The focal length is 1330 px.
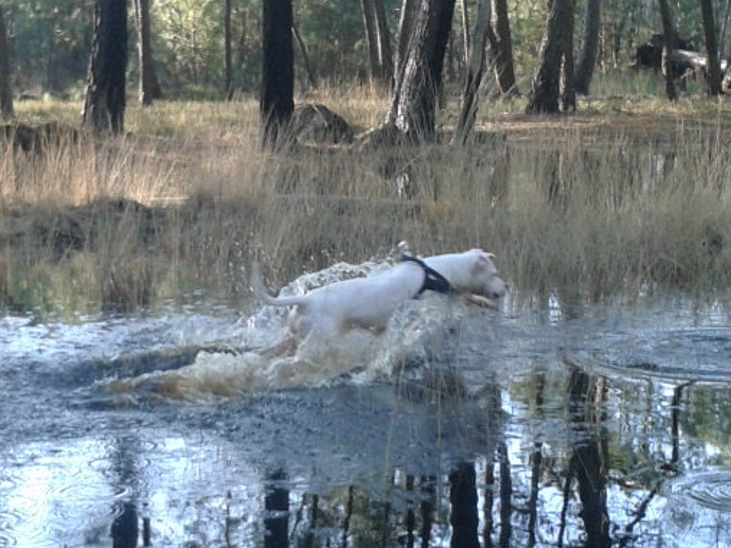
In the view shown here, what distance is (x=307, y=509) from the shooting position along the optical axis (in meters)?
4.60

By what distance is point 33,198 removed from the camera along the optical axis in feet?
39.1

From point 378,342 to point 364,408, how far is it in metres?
0.79

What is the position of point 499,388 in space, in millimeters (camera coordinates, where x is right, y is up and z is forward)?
(637, -545, 6312)

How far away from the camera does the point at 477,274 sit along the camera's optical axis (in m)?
7.10

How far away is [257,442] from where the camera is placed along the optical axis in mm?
5375

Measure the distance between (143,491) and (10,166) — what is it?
330 inches

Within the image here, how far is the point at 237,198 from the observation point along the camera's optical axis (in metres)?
11.7

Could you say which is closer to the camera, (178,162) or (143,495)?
(143,495)

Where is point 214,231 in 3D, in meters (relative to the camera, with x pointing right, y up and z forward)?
(-1.26, 0.35, 10.97)

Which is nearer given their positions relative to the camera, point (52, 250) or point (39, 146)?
point (52, 250)

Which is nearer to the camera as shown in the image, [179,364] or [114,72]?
[179,364]

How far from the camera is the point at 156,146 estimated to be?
1605cm

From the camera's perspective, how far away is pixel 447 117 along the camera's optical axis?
17.1 m

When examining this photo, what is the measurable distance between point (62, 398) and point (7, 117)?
64.4 ft

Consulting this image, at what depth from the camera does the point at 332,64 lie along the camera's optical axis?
4449 cm

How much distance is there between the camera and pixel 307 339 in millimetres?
6332

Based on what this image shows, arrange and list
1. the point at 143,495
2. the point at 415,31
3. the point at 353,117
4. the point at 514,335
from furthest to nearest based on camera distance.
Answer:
1. the point at 353,117
2. the point at 415,31
3. the point at 514,335
4. the point at 143,495

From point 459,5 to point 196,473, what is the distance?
44.7 meters

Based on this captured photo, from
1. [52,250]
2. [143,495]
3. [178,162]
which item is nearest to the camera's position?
[143,495]

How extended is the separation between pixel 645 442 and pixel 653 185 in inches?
225

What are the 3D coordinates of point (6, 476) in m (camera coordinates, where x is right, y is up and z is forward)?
(-1.33, -0.75, 4.88)

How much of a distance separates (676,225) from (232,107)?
17167 millimetres
